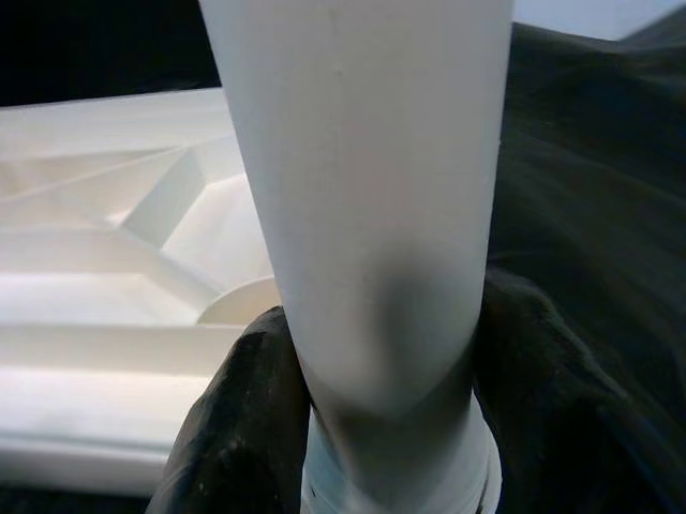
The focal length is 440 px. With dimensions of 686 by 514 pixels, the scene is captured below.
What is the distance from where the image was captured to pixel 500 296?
0.075 meters

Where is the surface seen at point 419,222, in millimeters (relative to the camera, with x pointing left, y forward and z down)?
(-10, 56, -4)

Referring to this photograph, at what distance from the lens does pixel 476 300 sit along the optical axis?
0.222 ft

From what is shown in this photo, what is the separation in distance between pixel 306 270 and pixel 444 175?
23 millimetres

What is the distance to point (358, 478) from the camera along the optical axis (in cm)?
8.2

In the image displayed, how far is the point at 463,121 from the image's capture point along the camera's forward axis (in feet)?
0.176

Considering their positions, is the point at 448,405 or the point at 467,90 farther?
the point at 448,405

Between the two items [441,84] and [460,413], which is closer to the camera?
[441,84]

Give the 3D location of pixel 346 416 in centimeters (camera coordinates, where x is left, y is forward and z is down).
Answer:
(-0.1, 7.3, 2.8)

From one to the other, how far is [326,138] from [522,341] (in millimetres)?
43

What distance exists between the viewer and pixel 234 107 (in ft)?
0.180

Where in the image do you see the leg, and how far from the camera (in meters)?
(364,193), 0.055 meters

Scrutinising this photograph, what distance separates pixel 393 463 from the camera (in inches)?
3.08

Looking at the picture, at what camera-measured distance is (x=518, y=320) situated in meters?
0.071

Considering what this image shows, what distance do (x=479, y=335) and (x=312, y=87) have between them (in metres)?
0.050

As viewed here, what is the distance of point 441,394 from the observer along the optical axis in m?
0.072
